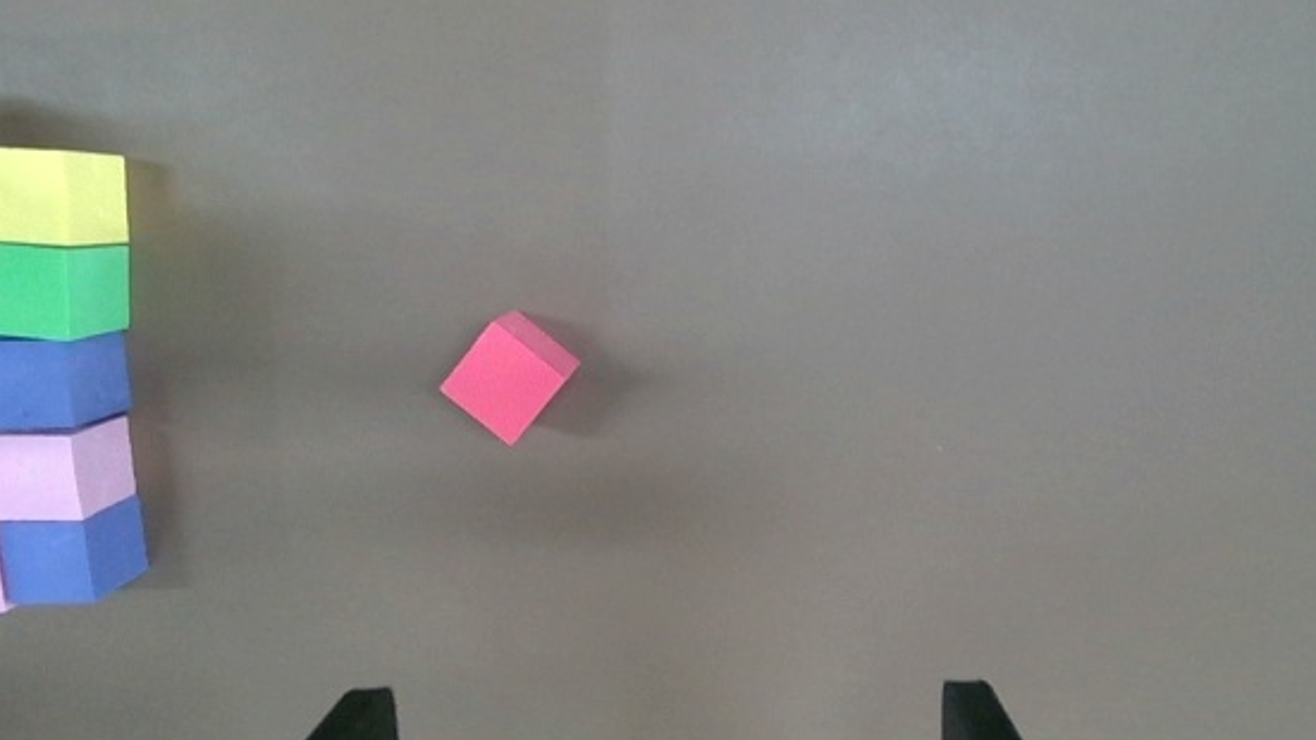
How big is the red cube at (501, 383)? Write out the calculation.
Actual size ~ 7.5 cm
Edge pixels: (473, 419), (544, 332)
Size in pixels = sqrt((544 - 473)**2 + (419 - 332)**2) = 112 px
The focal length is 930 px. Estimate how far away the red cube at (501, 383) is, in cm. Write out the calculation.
Distance from the camera = focal length * actual size / size in pixels = 930 * 7.5 / 112 = 62.3 cm
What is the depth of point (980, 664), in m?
0.69
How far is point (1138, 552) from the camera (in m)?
0.68
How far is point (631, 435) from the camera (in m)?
0.67
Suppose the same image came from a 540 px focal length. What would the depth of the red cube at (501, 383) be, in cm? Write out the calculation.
Distance from the camera = focal length * actual size / size in pixels = 540 * 7.5 / 112 = 36.2 cm
